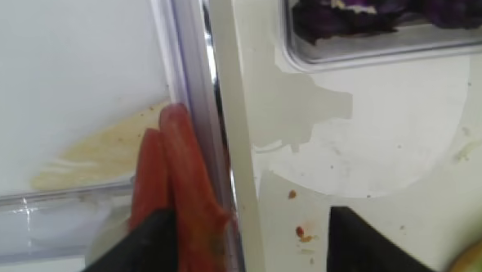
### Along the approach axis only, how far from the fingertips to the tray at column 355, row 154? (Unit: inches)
2.6 inches.

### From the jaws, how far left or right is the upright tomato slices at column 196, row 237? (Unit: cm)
2.0 centimeters to the left.

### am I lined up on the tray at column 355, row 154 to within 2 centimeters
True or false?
False.

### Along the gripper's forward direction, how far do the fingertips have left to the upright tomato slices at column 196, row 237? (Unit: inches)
0.6 inches.

